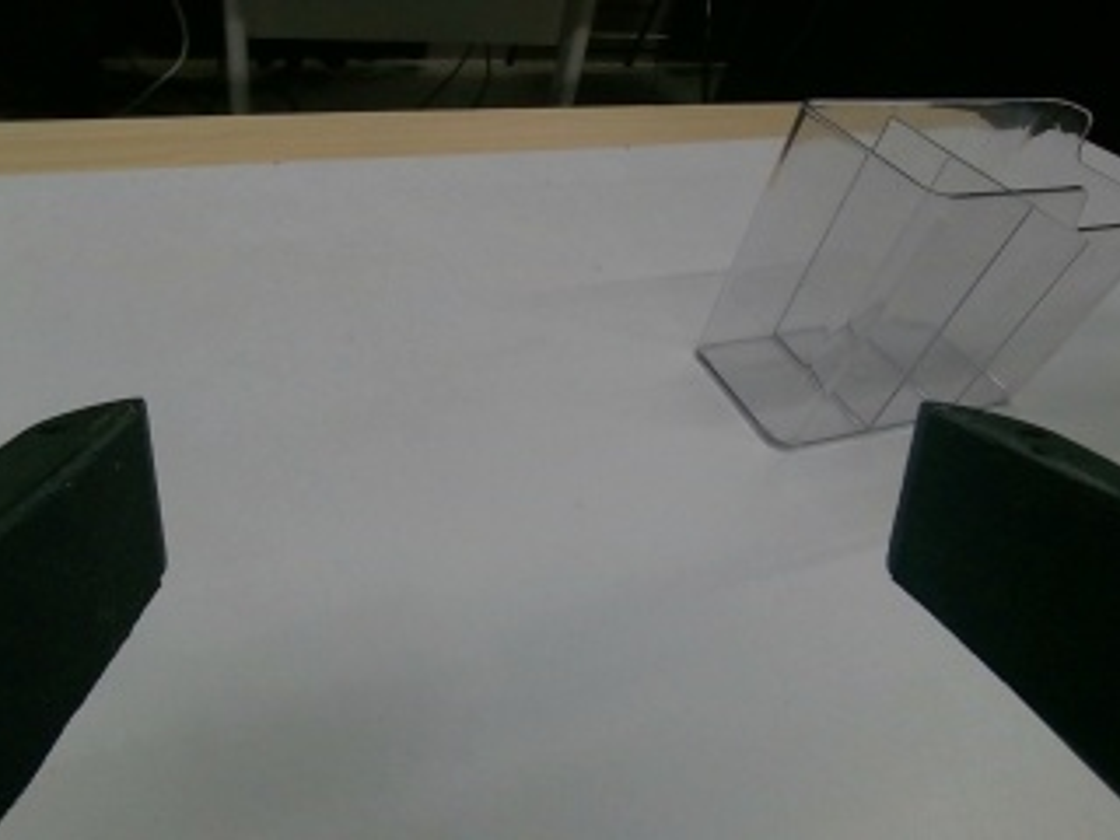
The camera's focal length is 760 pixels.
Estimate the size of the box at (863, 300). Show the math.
Real size ~ 16.3 cm
Opposite edges: (751, 421), (1051, 98)
Size in the image = sqrt((1051 - 751)**2 + (421 - 98)**2) = 441 px
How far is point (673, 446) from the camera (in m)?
0.271
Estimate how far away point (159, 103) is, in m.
1.710
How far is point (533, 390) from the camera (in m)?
0.281
